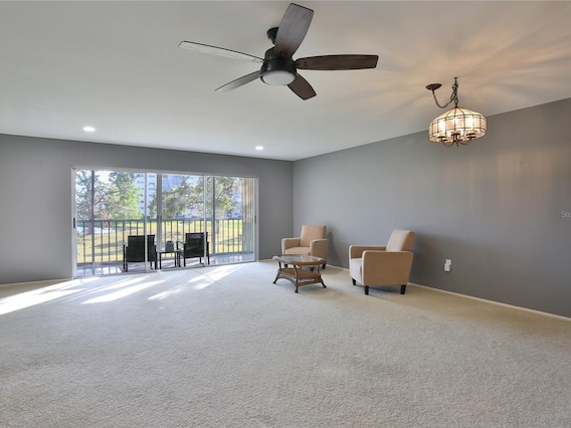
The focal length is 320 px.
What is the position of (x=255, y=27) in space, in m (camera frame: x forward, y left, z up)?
(2.12, 0.20, 1.24)

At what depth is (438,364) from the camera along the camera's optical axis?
2.47 m

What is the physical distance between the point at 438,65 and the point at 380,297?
9.44 feet

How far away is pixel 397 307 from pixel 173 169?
4.73m

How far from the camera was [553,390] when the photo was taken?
7.03 ft

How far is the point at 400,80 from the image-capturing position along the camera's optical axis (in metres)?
3.00

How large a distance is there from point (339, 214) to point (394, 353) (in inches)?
159

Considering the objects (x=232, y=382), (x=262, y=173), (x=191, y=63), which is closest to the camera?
(x=232, y=382)

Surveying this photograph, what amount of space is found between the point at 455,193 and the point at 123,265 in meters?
6.15

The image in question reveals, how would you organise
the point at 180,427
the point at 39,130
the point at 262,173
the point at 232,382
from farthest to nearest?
the point at 262,173
the point at 39,130
the point at 232,382
the point at 180,427

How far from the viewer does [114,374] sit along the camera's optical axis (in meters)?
2.25

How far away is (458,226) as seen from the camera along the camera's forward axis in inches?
179

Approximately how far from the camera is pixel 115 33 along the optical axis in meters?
2.13

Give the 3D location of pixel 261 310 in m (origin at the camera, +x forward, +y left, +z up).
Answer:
(3.73, 0.28, -1.14)

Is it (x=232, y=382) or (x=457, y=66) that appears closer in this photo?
(x=232, y=382)

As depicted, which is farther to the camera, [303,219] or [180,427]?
[303,219]

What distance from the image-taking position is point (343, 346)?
2.78m

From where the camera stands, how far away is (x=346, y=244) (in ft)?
21.0

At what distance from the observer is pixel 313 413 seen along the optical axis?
1.86m

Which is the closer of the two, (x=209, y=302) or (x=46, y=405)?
(x=46, y=405)

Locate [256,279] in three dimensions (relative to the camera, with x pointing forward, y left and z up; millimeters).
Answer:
(5362, 490, -1114)

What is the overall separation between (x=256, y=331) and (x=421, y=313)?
6.30ft

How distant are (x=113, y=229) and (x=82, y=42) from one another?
15.8ft
